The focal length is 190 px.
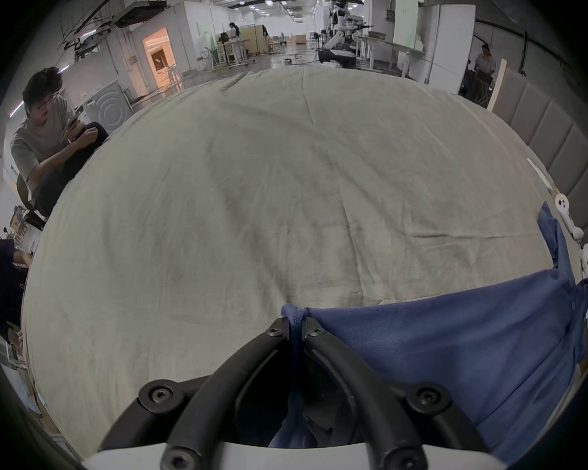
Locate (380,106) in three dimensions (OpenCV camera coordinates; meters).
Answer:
(0.189, -0.284, 0.318)

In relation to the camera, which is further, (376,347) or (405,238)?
(405,238)

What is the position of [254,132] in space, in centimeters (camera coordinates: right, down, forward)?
(-6.1, -15.8, 25.7)

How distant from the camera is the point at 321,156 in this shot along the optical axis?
0.21m

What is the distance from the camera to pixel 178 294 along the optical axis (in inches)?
5.32

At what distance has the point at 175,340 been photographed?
11.5cm

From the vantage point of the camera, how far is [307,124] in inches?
10.33

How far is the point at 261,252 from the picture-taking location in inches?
6.04

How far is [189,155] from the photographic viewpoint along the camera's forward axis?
0.24 meters

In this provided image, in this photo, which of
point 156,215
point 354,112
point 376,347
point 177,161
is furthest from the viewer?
point 354,112

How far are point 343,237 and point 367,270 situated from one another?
35 mm

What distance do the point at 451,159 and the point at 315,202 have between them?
0.27 meters

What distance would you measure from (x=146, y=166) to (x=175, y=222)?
18.4 cm

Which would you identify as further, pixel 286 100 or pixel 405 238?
pixel 286 100

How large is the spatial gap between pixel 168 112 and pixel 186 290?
59.5cm

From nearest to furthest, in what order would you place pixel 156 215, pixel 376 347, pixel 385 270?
pixel 376 347 → pixel 385 270 → pixel 156 215

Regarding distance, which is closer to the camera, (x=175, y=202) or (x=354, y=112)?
(x=175, y=202)

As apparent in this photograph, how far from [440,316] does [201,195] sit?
10.34 inches

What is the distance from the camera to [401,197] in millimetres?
179

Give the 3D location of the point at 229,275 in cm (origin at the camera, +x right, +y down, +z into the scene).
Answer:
(-5.3, 3.3, 14.3)

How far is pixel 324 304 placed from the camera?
130 mm

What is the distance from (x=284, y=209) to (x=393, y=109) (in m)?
0.37

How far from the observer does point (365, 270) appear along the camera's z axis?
14.1 cm
